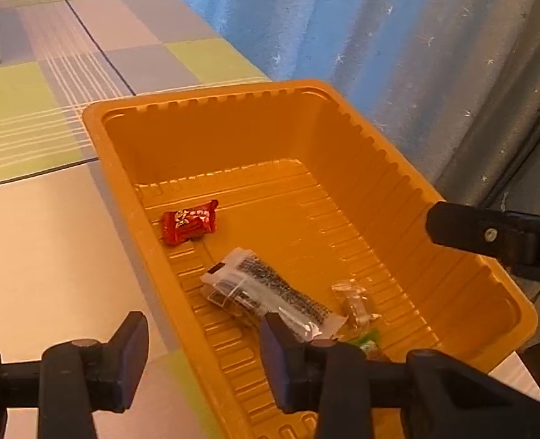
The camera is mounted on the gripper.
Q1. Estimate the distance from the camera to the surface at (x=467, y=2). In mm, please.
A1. 881

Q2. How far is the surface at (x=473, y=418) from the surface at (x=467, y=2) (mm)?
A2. 1033

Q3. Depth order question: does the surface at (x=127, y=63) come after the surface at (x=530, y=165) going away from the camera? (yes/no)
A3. no

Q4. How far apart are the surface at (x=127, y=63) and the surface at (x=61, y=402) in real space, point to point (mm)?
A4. 456

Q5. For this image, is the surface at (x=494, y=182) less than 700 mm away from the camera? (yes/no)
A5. no

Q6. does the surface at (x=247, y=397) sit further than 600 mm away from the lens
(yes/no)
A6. no

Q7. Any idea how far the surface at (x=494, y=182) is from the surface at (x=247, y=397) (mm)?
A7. 1207

